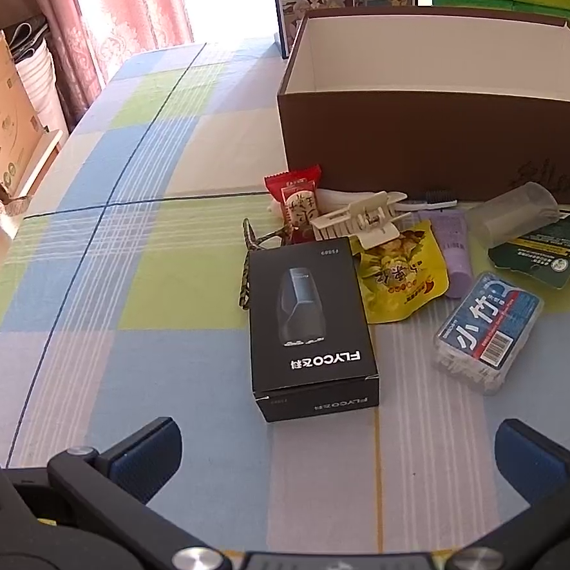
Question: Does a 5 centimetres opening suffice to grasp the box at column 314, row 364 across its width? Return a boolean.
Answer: false

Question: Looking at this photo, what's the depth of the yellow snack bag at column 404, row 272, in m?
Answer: Roughly 0.377 metres.

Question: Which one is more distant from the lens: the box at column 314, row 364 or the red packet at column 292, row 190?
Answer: The farther one is the red packet.

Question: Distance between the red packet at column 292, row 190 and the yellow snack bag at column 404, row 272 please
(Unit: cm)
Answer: roughly 12.5 centimetres

